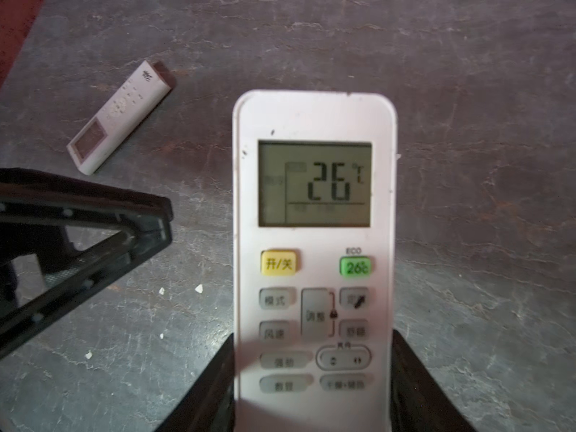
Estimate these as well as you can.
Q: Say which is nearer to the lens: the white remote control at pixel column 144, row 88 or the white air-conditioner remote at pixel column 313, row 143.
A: The white air-conditioner remote is nearer.
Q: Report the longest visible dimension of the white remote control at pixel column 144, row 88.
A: About 15.5 cm.
